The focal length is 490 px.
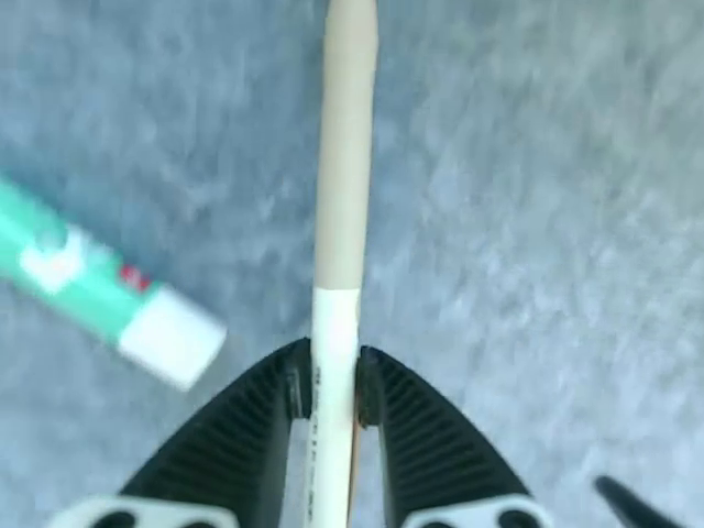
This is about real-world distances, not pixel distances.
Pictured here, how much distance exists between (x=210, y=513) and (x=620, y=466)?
12.9 cm

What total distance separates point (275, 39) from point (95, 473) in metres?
0.143

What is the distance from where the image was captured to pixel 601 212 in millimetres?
122

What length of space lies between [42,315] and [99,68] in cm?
6.8

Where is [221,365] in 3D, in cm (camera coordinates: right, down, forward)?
(-4.2, 2.9, 14.3)

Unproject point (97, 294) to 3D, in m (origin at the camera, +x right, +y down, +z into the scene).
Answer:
(-0.068, 0.007, 0.125)

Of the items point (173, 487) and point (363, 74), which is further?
point (363, 74)

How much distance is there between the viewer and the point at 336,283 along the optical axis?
0.379 feet

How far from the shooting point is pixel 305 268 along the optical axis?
5.29 inches

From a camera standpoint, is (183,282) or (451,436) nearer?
(451,436)

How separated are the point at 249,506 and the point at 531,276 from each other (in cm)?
8.6

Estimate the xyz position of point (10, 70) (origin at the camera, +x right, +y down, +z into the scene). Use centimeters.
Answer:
(-8.6, -4.7, 11.9)

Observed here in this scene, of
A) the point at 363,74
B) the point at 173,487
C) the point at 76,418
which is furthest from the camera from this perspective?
the point at 76,418

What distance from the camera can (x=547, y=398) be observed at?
0.142 meters

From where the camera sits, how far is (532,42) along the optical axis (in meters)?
0.110

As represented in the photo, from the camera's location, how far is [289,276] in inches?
5.29

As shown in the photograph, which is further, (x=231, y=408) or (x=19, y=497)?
(x=19, y=497)

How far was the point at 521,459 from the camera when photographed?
0.152m

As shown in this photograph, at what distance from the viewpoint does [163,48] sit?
116mm

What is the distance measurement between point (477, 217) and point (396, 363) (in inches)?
1.63

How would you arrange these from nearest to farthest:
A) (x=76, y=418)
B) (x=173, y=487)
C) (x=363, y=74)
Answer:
1. (x=173, y=487)
2. (x=363, y=74)
3. (x=76, y=418)

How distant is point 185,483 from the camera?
0.266ft

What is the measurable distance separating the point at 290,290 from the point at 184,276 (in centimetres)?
2.9
